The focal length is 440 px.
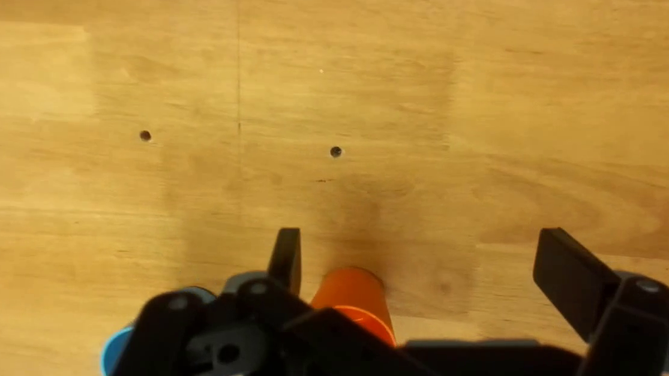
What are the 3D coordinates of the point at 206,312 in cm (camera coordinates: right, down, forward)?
(-3.2, 3.1, 10.9)

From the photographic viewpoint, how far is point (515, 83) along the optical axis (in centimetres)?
32.2

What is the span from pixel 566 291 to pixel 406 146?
21.6 centimetres

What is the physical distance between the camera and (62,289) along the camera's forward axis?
41.8cm

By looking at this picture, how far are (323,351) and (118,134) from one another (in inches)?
13.55

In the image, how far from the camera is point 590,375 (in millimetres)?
74

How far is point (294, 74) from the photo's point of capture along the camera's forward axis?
13.37 inches

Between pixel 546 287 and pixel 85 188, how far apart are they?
373 mm

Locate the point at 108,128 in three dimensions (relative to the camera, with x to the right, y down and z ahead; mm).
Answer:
(-187, -50, 369)

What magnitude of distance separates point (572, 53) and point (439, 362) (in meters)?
0.300

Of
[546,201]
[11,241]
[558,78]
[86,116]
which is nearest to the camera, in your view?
[558,78]

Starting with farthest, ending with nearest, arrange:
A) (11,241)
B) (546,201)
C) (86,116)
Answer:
(11,241) > (86,116) > (546,201)

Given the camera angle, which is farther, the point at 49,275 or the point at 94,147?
the point at 49,275

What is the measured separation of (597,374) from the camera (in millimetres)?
74

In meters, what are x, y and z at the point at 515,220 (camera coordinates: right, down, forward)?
(0.146, 0.026, 0.351)

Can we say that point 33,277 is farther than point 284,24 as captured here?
Yes

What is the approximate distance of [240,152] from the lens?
36.1 cm

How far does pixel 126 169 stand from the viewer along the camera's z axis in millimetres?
377

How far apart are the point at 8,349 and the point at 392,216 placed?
0.407 m

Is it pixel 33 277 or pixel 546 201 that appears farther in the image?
pixel 33 277

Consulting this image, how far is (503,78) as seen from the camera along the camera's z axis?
1.059 ft

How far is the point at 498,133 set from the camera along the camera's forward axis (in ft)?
1.095
